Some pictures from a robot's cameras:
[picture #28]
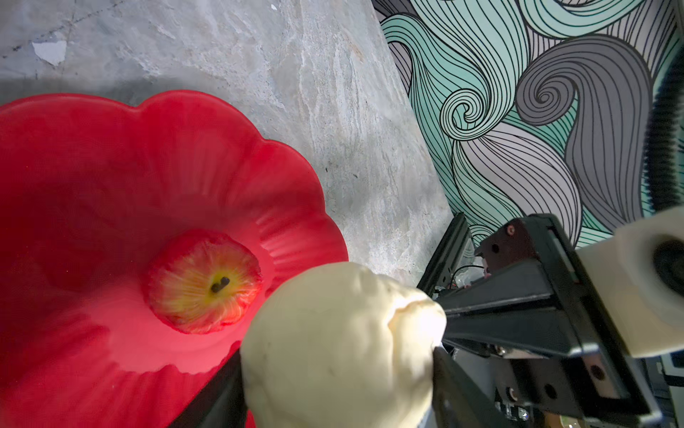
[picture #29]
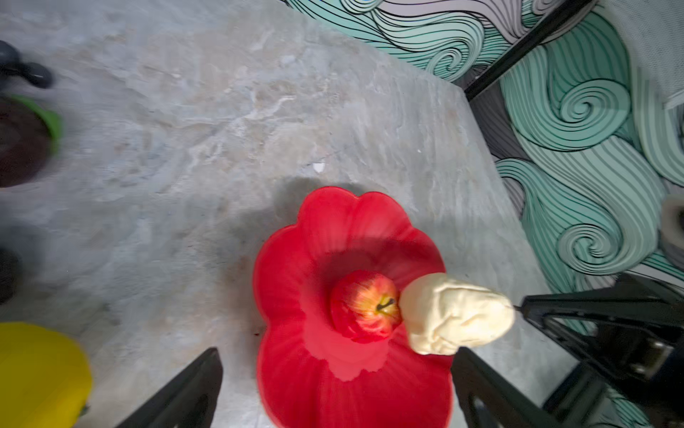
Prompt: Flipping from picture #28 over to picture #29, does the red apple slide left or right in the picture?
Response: right

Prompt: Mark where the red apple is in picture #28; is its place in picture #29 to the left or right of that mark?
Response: right

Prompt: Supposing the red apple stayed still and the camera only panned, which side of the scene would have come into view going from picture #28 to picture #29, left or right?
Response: left

